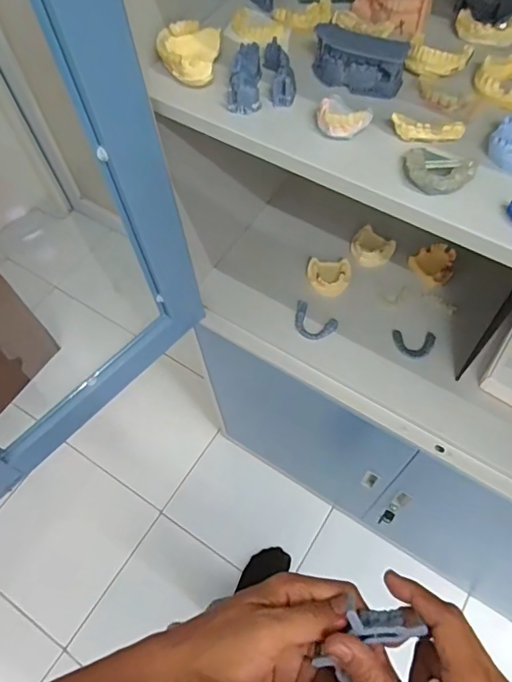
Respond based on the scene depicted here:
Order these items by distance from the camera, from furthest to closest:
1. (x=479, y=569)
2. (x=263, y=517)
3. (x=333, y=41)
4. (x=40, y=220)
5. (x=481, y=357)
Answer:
(x=40, y=220) → (x=263, y=517) → (x=479, y=569) → (x=481, y=357) → (x=333, y=41)

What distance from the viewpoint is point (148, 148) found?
21.82 inches

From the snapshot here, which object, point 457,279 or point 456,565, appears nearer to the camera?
point 457,279

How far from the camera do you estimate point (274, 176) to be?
899 millimetres

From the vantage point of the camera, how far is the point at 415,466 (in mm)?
1366

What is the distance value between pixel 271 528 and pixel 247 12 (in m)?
1.243

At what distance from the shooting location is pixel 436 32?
0.570 metres

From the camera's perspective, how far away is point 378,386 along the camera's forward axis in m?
0.786

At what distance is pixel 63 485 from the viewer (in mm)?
1506

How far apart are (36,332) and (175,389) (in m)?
0.436

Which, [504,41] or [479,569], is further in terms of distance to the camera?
[479,569]

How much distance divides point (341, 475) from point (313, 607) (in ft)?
3.735

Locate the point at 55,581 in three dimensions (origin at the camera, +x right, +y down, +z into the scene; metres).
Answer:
(-0.562, 0.673, 1.418)

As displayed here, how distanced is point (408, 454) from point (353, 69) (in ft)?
3.651

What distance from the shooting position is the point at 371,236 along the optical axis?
2.887 feet

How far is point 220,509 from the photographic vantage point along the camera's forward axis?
1.447 meters

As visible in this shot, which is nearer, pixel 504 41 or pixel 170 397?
pixel 504 41

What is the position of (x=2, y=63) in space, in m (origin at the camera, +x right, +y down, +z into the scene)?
(-0.692, -0.757, 1.384)

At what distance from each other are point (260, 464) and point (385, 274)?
2.594 feet

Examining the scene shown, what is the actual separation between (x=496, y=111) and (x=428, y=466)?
3.426 ft

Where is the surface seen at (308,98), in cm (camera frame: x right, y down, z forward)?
(5.2, -24.3, 50.8)

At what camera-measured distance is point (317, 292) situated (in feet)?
2.771

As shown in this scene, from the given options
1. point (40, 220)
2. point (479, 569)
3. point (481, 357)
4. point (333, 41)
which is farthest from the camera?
point (40, 220)
